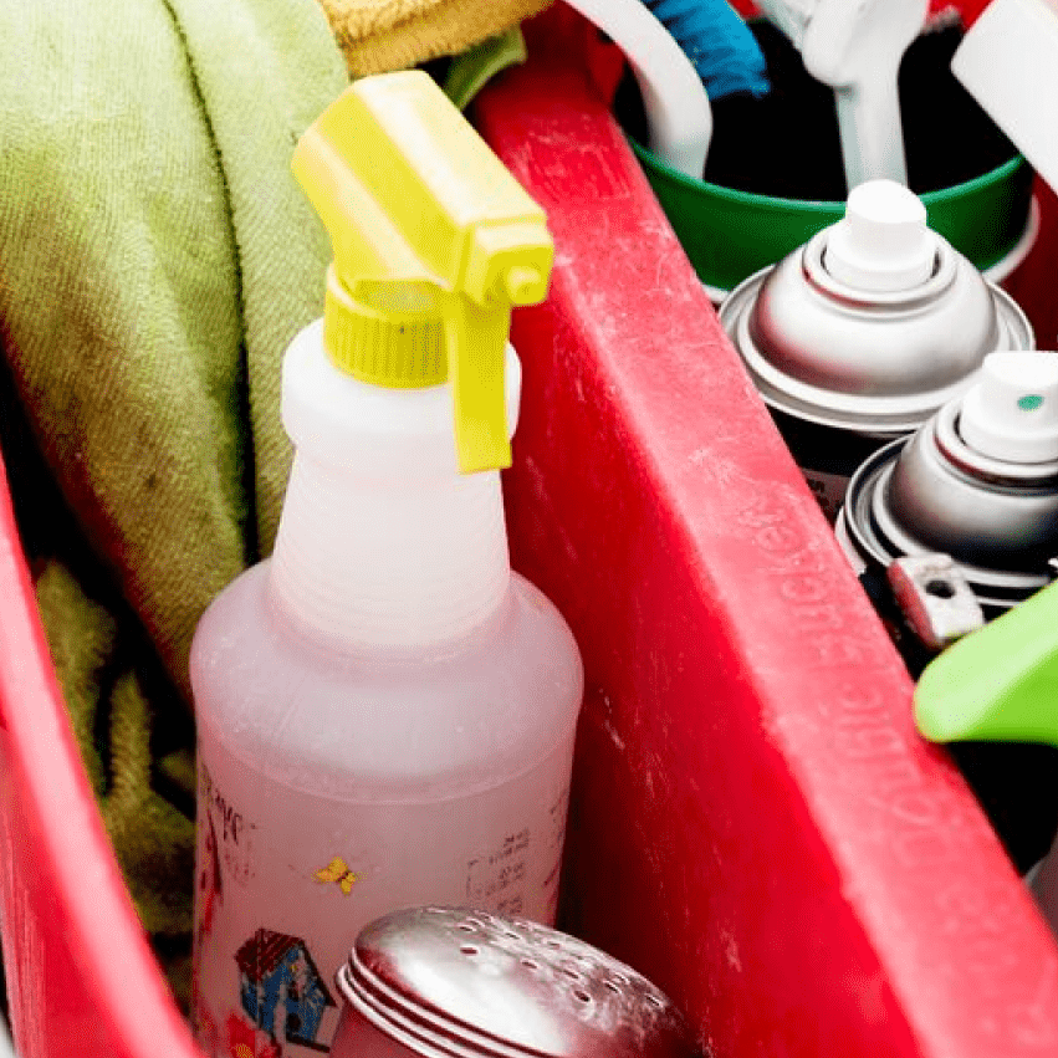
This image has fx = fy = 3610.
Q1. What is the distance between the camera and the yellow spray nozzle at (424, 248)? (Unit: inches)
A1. around 30.8 in

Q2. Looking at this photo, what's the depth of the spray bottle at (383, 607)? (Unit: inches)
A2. around 32.6 in

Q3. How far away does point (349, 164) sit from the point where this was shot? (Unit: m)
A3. around 0.810 m

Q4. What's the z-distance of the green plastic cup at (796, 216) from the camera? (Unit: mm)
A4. around 947 mm

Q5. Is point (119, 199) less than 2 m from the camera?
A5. yep

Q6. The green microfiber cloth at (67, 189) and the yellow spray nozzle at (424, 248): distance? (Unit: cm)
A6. around 16.4 cm

